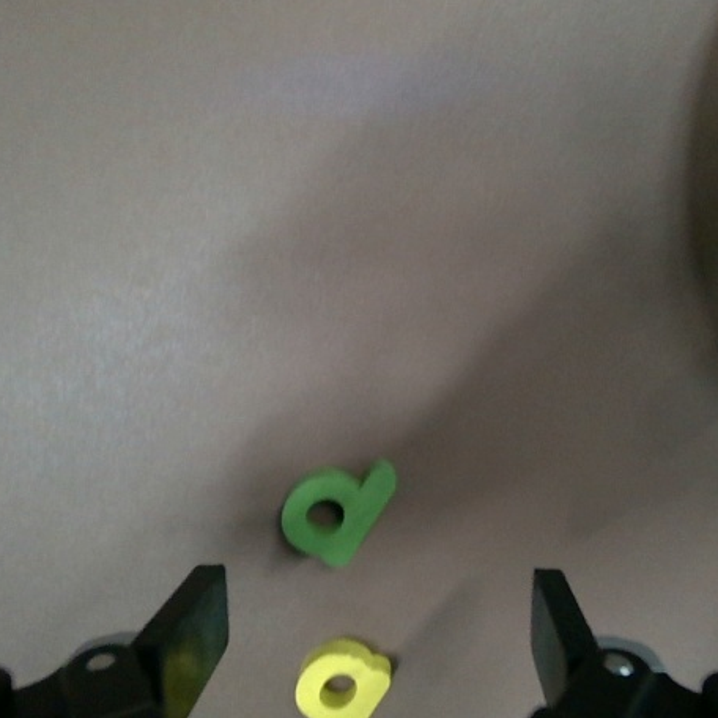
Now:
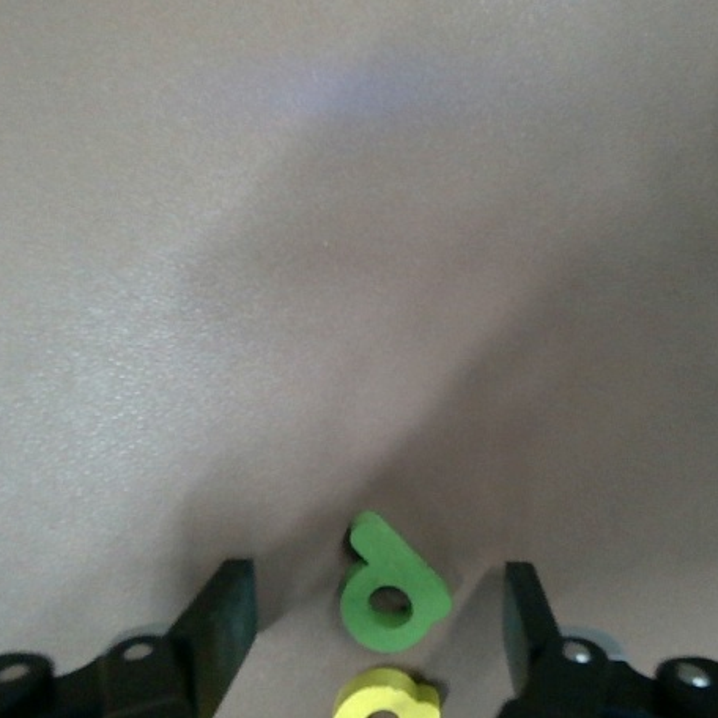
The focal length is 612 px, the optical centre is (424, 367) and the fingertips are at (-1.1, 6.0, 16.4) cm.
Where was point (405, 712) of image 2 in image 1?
[360, 677]
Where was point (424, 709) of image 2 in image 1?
[377, 676]
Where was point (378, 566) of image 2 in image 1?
[358, 536]
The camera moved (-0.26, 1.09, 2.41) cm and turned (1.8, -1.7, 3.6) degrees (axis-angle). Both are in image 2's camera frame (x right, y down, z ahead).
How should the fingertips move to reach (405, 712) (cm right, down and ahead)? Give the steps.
Same point in image 1: (360, 677)
Lens distortion: small
Without the rotation = (360, 677) rotated by (-1.8, 1.7, -3.6) degrees = (398, 704)
Disparity in y = 704 - 712 = -8 px, too small to triangulate
Depth by eye ≈ 15.3 cm
Right of the camera = (x - centre x) * depth / focal length = (405 - 424) * 15.3 / 612 = -0.5 cm
Down from the camera = (y - centre y) * depth / focal length = (712 - 367) * 15.3 / 612 = 8.6 cm
Offset = (right, down, depth) - fingertips = (-0.5, 8.6, 15.3) - (-1.1, 6.0, 16.4) = (0.6, 2.6, -1.1) cm
Between the fingers? no
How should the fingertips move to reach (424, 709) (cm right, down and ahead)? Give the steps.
Same point in image 1: (377, 676)
Lens distortion: small
Without the rotation = (377, 676) rotated by (-1.8, 1.7, -3.6) degrees = (415, 702)
Disparity in x = 415 - 424 = -9 px, too small to triangulate
Depth by eye ≈ 15.4 cm
Right of the camera = (x - centre x) * depth / focal length = (424 - 424) * 15.4 / 612 = 0.0 cm
Down from the camera = (y - centre y) * depth / focal length = (709 - 367) * 15.4 / 612 = 8.6 cm
Offset = (right, down, depth) - fingertips = (0.0, 8.6, 15.4) - (-1.1, 6.0, 16.4) = (1.1, 2.6, -1.0) cm
Between the fingers? no
